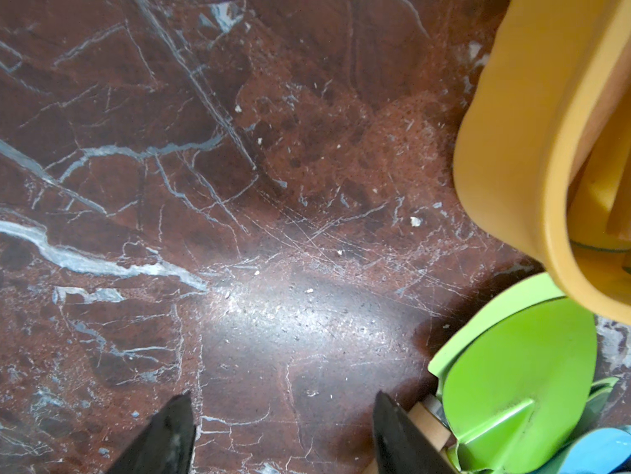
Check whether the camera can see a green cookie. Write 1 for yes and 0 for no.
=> 0
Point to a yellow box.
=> column 510, row 174
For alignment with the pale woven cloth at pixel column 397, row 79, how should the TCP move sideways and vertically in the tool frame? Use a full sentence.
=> There isn't a pale woven cloth in this view.
